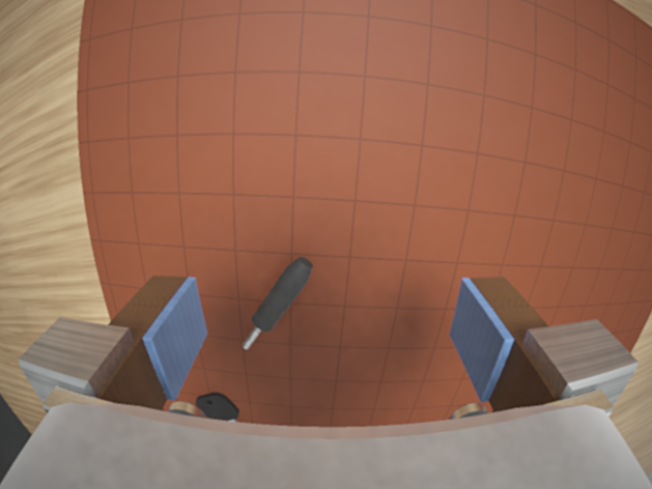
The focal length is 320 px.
In this image, the depth of the key at pixel (218, 406) is roughly 17.2 cm.
The plug at pixel (279, 297) lies at a distance from the key at pixel (218, 406) of about 9.7 cm.
The depth of the plug at pixel (279, 297) is 13.3 cm.
The distance between the lens and pixel (570, 105) is 10.9 cm.
